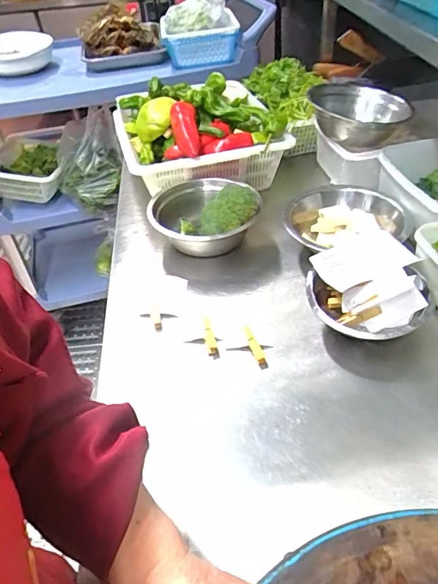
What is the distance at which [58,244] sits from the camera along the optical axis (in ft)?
5.793

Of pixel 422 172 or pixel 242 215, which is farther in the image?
pixel 422 172

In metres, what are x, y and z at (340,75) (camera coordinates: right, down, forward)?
(0.274, -0.487, 1.021)

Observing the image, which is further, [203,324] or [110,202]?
[110,202]

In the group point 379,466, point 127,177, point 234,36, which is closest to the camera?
point 379,466

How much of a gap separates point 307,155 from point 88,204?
0.695 metres

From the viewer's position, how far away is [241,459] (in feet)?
1.540

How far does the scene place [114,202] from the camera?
1.312m

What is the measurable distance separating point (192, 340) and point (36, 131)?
4.554 feet

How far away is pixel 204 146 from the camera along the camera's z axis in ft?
2.565

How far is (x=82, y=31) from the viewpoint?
136.7cm

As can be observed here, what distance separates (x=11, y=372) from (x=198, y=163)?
24.07 inches

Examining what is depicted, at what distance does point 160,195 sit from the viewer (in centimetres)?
75.7

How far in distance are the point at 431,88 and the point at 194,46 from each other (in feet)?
2.247

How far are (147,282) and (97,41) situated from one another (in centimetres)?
105.9

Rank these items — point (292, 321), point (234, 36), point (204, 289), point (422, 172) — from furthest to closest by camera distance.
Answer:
point (234, 36), point (422, 172), point (204, 289), point (292, 321)

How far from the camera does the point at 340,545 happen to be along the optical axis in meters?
0.347

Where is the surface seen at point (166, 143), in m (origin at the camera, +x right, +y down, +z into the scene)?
(-0.100, -0.284, 0.869)

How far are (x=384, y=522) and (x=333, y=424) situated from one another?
6.00 inches

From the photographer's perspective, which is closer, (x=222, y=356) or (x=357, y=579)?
(x=357, y=579)

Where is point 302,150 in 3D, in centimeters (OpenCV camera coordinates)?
(17.6, -30.0, 96.0)

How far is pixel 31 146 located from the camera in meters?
1.571

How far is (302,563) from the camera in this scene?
0.340 m
